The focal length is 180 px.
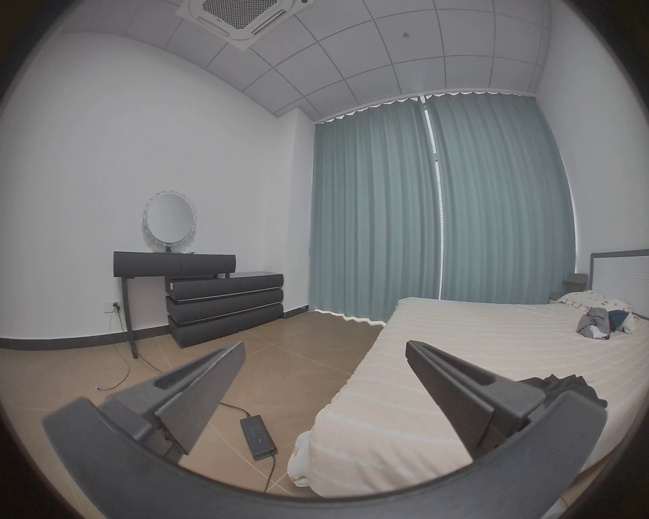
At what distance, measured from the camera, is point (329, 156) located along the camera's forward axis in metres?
2.28

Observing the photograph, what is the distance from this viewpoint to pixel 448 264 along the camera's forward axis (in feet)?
5.12

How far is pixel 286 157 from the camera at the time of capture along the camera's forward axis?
208.1 centimetres

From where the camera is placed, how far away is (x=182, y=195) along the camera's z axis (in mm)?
1282

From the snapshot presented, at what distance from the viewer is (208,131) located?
141.2cm

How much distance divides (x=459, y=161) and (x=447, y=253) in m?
1.03

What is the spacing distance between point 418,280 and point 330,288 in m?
1.08

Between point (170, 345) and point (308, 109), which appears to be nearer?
point (170, 345)

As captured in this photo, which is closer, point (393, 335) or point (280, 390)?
point (393, 335)

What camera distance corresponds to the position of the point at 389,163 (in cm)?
186.4

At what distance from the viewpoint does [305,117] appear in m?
2.17

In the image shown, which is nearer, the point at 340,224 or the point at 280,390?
the point at 280,390

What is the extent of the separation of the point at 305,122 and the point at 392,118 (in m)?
1.25

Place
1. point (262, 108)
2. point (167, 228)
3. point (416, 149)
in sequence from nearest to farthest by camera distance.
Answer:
point (167, 228) < point (416, 149) < point (262, 108)

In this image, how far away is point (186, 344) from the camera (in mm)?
1087

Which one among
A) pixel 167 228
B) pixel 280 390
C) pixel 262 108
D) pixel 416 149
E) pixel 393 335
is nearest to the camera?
pixel 393 335

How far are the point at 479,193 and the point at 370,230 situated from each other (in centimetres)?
128.1

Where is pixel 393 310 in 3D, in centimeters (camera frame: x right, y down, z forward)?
(77.8, 56.1, 185.1)

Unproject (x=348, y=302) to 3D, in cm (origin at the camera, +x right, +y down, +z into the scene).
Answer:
(30.5, 52.7, 214.7)

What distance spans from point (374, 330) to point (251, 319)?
1.29 metres

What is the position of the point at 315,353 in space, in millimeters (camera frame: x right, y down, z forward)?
(-65, 738, 1279)

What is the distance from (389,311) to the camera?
6.137 ft

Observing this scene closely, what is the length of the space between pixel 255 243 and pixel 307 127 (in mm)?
1873
